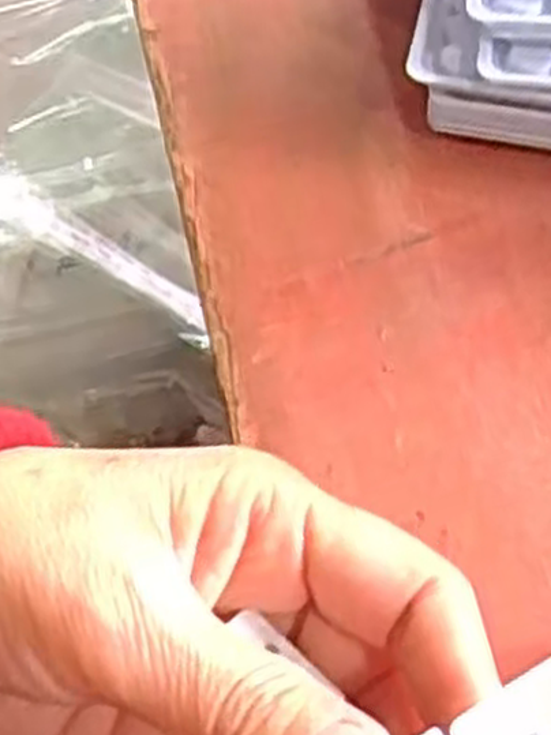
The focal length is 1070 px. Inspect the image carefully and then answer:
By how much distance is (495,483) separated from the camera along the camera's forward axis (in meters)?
0.278

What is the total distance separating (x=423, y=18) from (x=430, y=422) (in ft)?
0.400

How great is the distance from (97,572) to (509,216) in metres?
0.182

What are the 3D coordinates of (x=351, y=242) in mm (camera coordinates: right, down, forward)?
(23, -37, 315)

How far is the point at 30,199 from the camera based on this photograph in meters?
0.776

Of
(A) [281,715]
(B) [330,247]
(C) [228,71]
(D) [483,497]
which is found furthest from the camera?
(C) [228,71]

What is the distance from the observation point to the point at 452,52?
1.026 feet

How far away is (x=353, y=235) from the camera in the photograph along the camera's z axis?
31.6 centimetres

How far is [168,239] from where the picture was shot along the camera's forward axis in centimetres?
74.4

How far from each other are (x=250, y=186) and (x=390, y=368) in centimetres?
7.6

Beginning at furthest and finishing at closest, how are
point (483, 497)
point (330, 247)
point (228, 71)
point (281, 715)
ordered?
point (228, 71)
point (330, 247)
point (483, 497)
point (281, 715)

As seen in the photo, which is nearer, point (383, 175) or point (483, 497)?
point (483, 497)

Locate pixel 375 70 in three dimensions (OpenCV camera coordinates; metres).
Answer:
(0.032, -0.095, 0.338)

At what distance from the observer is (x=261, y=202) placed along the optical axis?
323 mm

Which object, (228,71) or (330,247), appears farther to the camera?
(228,71)

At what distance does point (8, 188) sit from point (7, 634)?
632 mm

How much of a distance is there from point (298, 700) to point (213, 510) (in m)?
0.039

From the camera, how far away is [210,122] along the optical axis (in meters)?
0.337

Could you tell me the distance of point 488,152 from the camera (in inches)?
12.71

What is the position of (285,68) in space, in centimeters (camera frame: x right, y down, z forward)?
(0.3, -9.7, 34.4)

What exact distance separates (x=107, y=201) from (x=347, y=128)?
0.472 metres

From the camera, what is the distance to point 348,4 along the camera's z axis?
352 millimetres
